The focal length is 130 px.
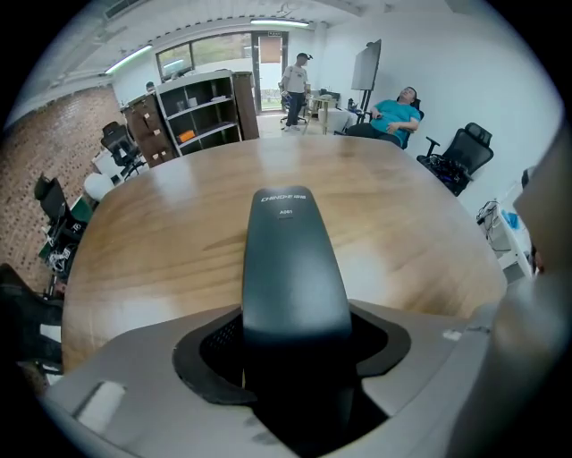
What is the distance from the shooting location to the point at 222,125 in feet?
3.820

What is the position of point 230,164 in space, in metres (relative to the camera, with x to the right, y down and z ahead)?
(-0.106, -0.121, 0.221)

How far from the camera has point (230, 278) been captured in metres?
0.109

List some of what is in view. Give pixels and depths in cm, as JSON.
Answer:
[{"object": "telephone", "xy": [290, 259], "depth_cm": 8.8}]

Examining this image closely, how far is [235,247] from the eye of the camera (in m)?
0.128

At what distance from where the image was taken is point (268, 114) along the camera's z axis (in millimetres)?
3121

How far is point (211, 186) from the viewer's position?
0.183 metres

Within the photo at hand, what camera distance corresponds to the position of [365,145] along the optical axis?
31.0 centimetres

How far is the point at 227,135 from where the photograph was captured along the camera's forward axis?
1464 millimetres

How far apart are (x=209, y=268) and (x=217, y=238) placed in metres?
0.034

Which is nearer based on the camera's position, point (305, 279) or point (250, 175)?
point (305, 279)

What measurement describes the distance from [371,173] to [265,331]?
279 mm

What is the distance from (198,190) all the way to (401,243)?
286 millimetres

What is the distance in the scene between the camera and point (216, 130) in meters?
1.108

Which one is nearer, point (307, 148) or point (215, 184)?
point (215, 184)

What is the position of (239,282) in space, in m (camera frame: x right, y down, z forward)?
(-0.042, 0.045, 0.108)

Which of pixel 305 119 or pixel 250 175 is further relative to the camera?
pixel 305 119

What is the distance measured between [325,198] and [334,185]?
0.036 metres
